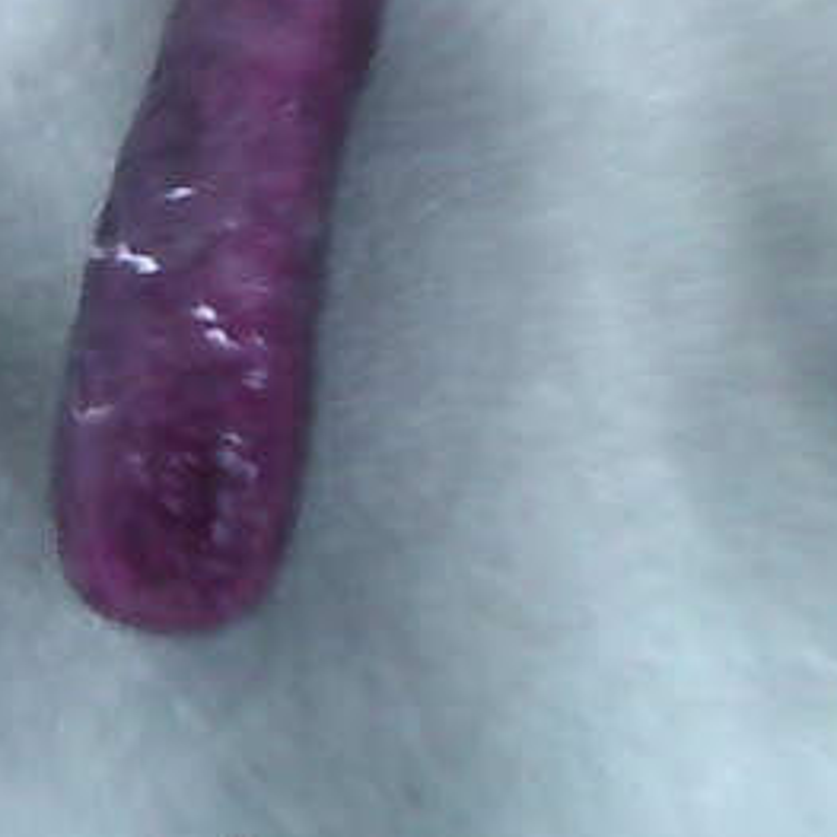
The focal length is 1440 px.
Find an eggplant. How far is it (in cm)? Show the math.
Pixel: (227, 233)
Opposite edges: (129, 132), (335, 171)
Span in the image = √((335 - 129)² + (171 - 132)²) = 210 px
Actual span ≈ 3.4 cm
Distance = focal length × actual span / span in the image = 1440 × 3.4 / 210 = 23.3 cm
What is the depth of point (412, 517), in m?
0.242
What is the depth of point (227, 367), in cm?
21.5
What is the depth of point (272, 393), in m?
0.219
